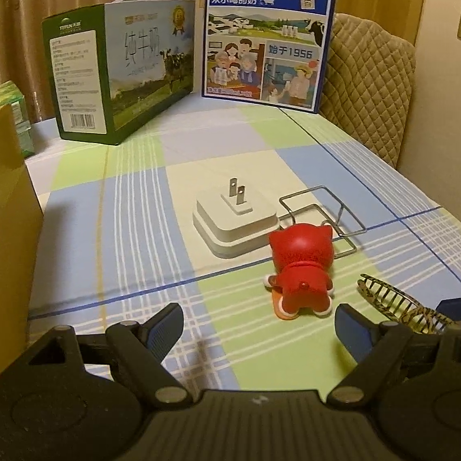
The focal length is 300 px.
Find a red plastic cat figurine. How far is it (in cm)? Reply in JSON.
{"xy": [302, 273], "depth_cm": 20.1}
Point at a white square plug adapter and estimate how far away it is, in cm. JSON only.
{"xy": [233, 222], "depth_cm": 23.7}
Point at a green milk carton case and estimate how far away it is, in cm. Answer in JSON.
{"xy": [118, 70], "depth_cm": 32.4}
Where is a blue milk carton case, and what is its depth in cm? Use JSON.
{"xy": [268, 42], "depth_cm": 44.8}
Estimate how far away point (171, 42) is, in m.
0.422
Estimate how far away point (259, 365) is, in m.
0.180
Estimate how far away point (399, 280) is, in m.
0.242
